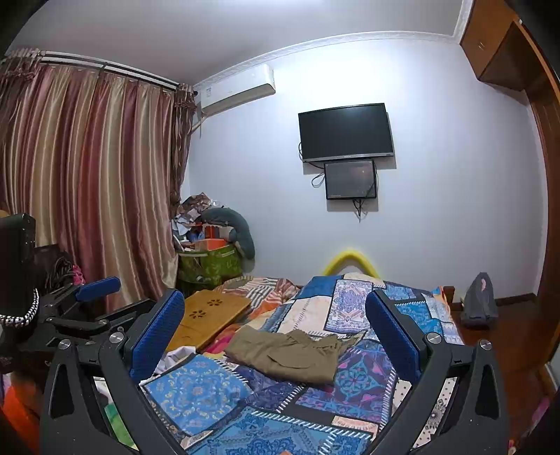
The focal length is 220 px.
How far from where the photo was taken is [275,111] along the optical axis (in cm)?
176.5

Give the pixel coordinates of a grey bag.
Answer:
(480,301)

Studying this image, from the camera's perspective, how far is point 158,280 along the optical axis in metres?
1.66

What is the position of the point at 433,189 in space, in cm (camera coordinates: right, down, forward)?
(123.0, -33.0, 130.0)

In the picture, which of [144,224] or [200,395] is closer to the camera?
[200,395]

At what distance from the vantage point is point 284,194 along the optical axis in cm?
185.2

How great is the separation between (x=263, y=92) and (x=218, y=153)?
77.8cm

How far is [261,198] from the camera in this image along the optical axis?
1.95 m

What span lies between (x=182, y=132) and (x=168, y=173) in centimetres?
51.8

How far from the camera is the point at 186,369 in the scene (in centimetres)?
43.7

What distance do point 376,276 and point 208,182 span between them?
73.21 inches

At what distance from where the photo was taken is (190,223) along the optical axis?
1.97 meters

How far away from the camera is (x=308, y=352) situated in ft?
1.61

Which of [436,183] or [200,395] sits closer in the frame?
[200,395]

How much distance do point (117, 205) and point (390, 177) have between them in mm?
2166

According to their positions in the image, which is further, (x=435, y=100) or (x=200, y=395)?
(x=435, y=100)

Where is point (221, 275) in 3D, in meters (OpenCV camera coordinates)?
(-0.441, 0.369, 1.778)

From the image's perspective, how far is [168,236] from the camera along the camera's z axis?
6.060 feet

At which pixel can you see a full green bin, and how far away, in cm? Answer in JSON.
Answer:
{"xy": [210, 266], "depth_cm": 171.5}
